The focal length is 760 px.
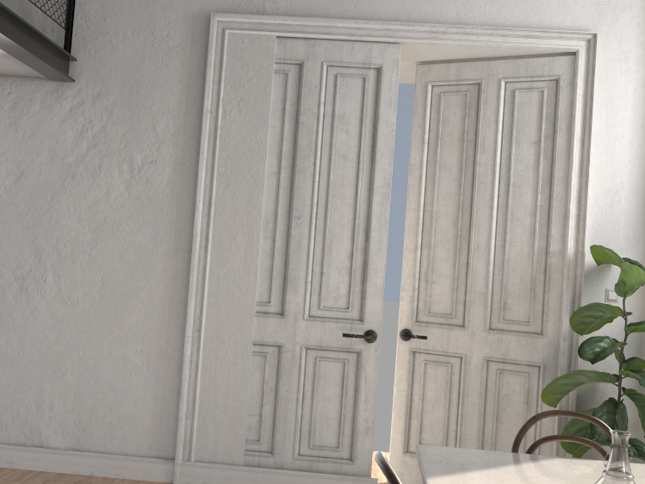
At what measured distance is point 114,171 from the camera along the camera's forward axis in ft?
15.8

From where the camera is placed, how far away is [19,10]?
4.91 metres

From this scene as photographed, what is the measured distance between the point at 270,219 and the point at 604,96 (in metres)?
2.18

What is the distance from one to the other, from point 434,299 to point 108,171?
2246mm

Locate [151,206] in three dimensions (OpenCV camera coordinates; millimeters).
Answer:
(-1072, -225, 4799)

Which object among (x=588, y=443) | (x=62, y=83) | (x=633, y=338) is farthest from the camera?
(x=62, y=83)

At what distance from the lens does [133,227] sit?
4800mm

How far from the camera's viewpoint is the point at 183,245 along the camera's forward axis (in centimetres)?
477

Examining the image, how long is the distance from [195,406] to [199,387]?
118 millimetres

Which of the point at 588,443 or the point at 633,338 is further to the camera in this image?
the point at 633,338

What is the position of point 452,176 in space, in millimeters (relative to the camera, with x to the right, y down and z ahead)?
(853, -432, 5012)

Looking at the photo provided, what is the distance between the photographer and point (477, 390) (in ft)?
15.8

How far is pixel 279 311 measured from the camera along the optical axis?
476 centimetres

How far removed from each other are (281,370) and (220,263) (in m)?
0.76

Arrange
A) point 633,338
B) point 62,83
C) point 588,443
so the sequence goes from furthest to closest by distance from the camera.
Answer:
point 62,83
point 633,338
point 588,443

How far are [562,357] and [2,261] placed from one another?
139 inches

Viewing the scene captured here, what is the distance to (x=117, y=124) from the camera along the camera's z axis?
15.9ft

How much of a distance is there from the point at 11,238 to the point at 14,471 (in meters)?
1.44

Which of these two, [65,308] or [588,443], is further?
[65,308]

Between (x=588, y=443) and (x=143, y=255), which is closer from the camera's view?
(x=588, y=443)

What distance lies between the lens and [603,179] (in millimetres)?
4632

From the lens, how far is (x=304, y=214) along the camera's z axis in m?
4.76

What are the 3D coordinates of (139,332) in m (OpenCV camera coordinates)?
(-1.14, 0.57, 4.77)
